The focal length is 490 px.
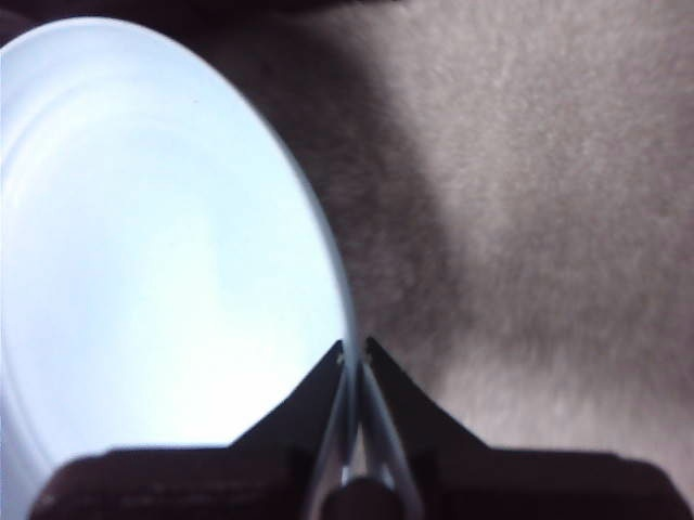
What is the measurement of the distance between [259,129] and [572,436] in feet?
0.419

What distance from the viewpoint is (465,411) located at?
0.491 feet

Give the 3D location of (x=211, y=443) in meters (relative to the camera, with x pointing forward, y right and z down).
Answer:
(0.169, -0.050, 0.064)

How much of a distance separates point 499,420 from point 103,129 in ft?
0.555

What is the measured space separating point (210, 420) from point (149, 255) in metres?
0.064

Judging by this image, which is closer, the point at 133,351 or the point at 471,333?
the point at 471,333

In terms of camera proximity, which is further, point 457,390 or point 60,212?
point 60,212

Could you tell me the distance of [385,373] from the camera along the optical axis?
10.9cm

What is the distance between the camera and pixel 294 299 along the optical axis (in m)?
0.152

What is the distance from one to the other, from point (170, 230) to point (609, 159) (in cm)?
14.0

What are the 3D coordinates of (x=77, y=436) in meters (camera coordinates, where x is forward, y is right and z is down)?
(0.200, -0.113, 0.072)

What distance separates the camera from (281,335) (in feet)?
0.508

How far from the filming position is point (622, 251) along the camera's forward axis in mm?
126

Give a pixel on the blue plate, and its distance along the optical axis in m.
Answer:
[153,239], 0.178 m

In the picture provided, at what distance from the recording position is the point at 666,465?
0.409ft

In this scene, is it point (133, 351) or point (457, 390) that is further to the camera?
point (133, 351)

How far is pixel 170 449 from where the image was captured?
58 mm

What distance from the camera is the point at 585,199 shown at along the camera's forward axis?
0.425 ft
